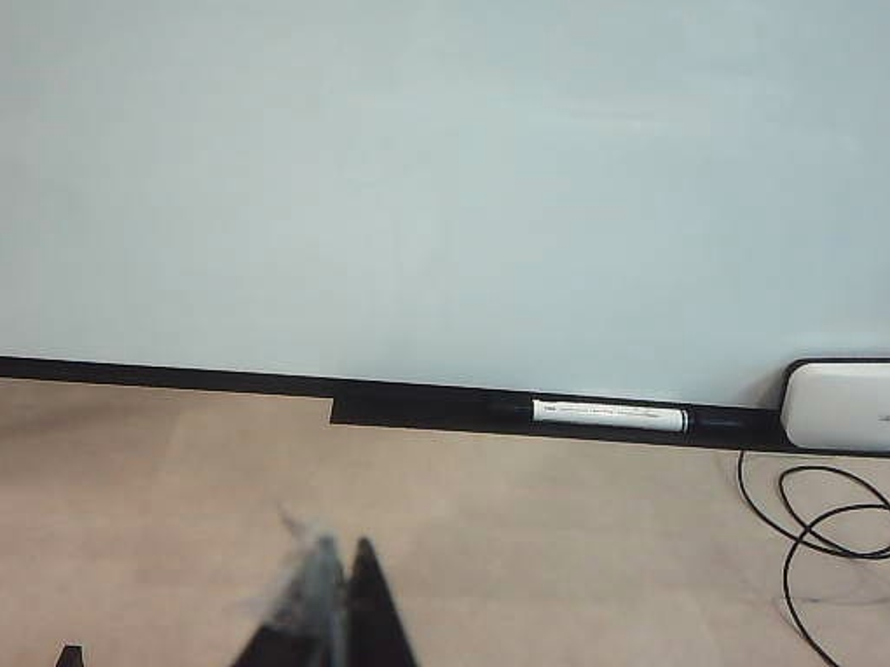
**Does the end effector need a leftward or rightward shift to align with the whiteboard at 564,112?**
Compared with the jaws, the whiteboard at 564,112 is off to the right.

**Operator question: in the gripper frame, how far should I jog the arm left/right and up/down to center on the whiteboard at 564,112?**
To center the whiteboard at 564,112 on the tool axis, the gripper moves 3.7 in right and 3.2 in down.

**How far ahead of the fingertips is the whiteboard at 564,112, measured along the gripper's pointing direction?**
Projected onto the approach axis, the distance from the fingertips to the whiteboard at 564,112 comes to 15.6 in.

